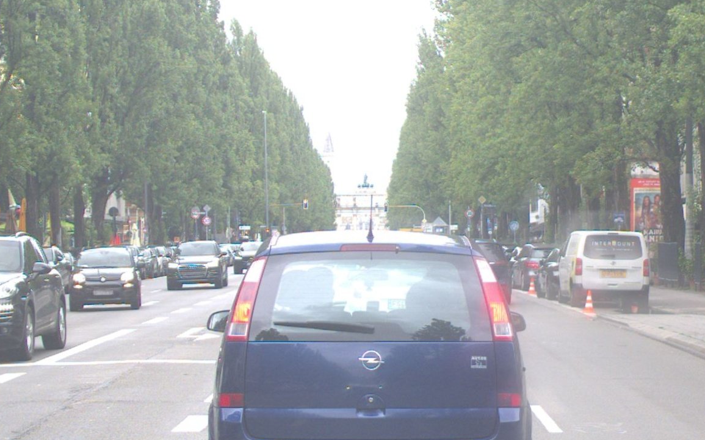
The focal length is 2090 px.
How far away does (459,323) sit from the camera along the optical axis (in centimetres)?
1014

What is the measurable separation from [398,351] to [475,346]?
0.39m

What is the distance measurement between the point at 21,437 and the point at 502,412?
7763 mm

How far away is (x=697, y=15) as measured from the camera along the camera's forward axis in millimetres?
47707

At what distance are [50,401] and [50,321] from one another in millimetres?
7513

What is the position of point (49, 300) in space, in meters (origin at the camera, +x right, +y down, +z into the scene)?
(-3.93, 1.04, 27.24)

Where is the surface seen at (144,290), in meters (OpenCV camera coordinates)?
(-4.84, 1.64, 48.86)

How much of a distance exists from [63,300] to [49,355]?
1.17 meters

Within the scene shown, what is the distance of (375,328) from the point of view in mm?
10481

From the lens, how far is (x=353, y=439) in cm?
991

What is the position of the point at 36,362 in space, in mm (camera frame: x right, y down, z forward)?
(-4004, 1800, 26551)

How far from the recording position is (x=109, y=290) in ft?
159

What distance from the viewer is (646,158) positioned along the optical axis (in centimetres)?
7282

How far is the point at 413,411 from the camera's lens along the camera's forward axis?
392 inches

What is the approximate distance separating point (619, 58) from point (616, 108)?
503 inches

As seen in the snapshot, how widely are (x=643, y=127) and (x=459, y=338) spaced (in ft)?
195

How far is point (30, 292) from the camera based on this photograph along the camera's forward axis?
27.6 meters

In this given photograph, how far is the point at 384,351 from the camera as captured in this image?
10.0 metres
